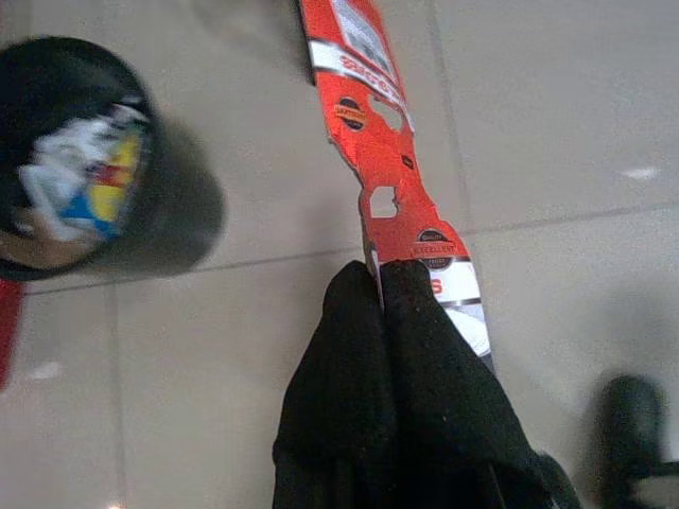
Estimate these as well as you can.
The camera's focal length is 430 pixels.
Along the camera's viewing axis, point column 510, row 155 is 0.637m out.
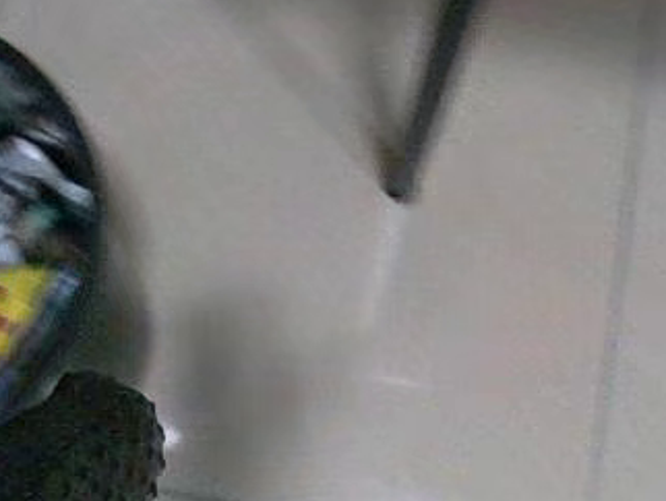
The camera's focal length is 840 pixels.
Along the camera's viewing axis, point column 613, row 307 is 0.669m out.
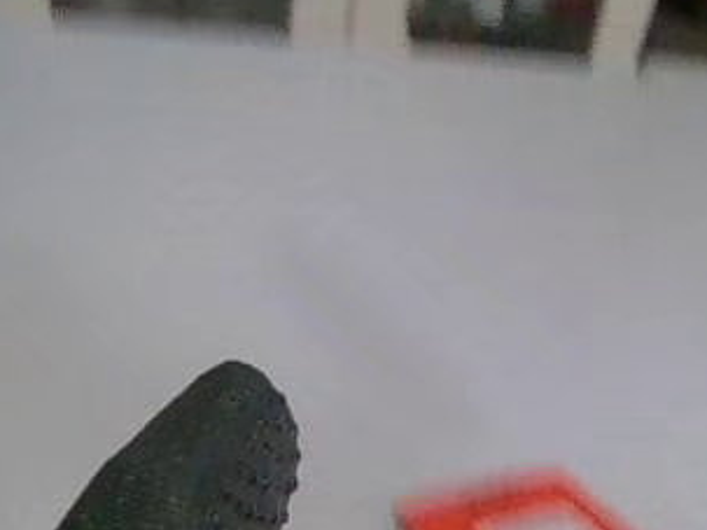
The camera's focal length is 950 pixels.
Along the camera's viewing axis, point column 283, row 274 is 0.316m out.
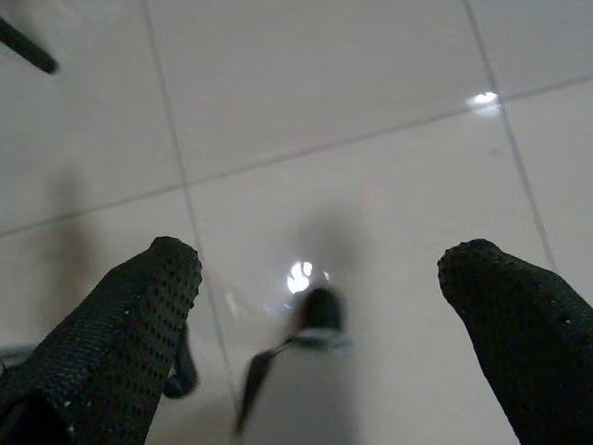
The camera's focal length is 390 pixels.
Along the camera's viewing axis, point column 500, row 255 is 0.091m out.
